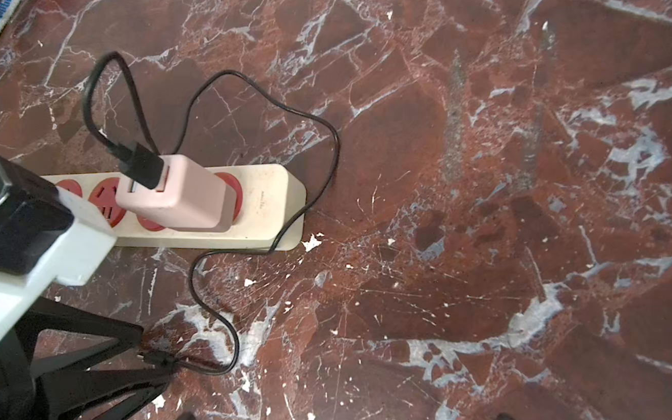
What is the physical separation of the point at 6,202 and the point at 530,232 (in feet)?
0.769

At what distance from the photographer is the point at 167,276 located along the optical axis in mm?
252

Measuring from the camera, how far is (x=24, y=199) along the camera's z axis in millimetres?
126

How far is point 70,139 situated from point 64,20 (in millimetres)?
145

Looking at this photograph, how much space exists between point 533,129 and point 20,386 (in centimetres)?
28.5

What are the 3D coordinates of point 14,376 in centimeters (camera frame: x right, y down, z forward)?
(-14.0, 6.8, 14.8)

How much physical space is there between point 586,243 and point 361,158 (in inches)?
5.41

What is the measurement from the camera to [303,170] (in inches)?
9.60

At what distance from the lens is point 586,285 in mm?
174

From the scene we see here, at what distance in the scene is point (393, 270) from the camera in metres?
0.206

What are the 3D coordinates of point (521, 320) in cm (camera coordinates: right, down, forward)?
(9.9, 5.6, 17.8)

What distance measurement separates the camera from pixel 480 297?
187 mm

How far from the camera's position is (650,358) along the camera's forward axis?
0.158m

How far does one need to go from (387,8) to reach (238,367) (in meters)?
0.258

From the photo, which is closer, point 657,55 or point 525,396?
point 525,396

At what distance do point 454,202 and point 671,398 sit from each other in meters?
0.132

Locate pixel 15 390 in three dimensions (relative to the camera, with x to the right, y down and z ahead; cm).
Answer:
(-13.6, 7.2, 14.4)

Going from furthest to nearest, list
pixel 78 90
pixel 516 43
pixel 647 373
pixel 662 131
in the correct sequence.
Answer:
pixel 78 90, pixel 516 43, pixel 662 131, pixel 647 373

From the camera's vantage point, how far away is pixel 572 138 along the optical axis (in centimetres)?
19.8

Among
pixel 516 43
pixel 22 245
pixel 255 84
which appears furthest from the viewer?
pixel 255 84

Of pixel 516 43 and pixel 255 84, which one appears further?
pixel 255 84

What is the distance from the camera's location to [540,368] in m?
0.169

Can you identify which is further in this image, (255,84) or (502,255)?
(255,84)
